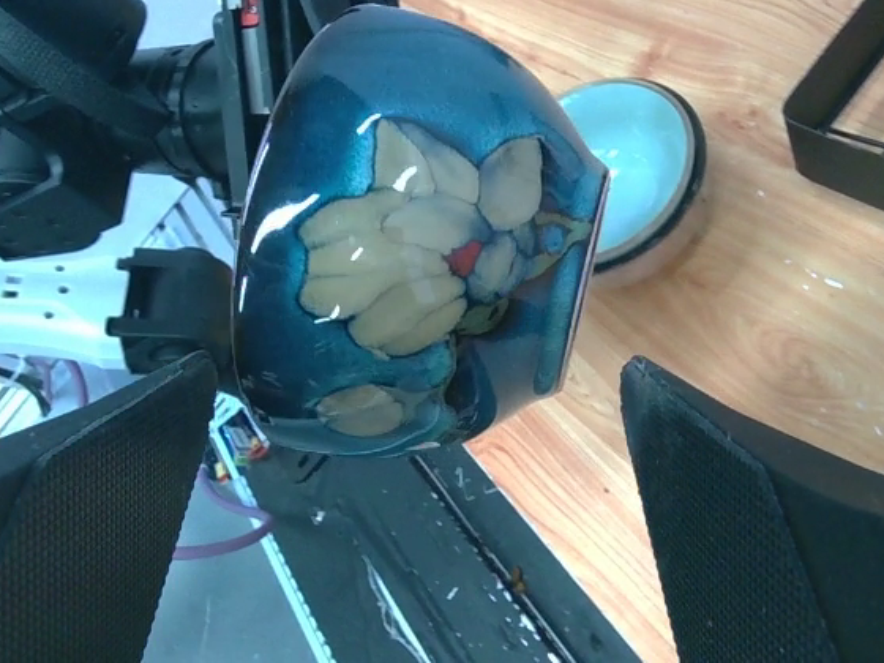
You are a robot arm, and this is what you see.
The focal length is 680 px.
Q1. Tell me if the blue-patterned bowl would slide into a 4.5 centimetres opening without touching the sides.
A: Yes
B: No
A1. B

